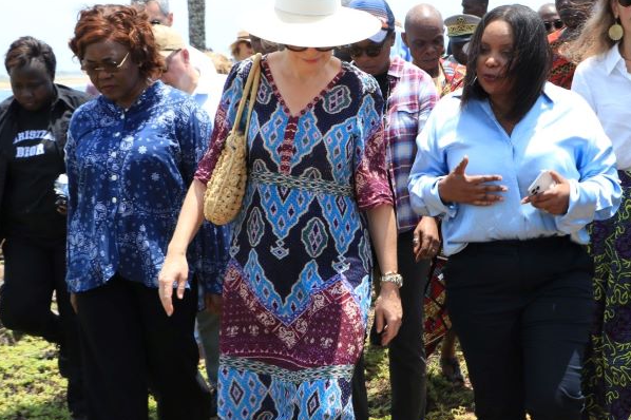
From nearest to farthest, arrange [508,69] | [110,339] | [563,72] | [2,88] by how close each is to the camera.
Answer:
1. [508,69]
2. [110,339]
3. [563,72]
4. [2,88]

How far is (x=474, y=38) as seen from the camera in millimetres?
4402

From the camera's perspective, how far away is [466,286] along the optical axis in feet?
14.2

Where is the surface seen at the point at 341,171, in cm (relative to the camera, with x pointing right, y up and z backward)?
(11, 16, -450)

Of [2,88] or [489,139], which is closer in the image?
[489,139]

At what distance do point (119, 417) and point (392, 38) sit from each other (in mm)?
2374

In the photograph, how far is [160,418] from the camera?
5639 mm

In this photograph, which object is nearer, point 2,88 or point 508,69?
point 508,69

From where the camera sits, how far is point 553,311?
4220 millimetres

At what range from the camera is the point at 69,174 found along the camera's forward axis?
17.6 feet

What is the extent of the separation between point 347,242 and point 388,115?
1.31 metres

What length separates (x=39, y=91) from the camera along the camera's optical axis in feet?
22.0

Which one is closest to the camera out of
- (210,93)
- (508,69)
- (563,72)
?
(508,69)

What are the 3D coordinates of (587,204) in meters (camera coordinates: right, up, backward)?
(1.03, 0.02, -4.09)

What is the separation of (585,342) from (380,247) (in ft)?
3.05

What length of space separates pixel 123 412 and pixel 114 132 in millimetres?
1325

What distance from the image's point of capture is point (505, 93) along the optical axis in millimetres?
4365

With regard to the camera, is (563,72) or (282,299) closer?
(282,299)

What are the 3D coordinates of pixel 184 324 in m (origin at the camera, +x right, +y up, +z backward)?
(-0.64, -0.56, -5.34)

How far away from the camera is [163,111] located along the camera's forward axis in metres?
5.28

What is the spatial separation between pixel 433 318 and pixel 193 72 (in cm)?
223

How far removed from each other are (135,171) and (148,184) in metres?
0.08

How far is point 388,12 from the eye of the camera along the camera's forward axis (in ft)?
20.1
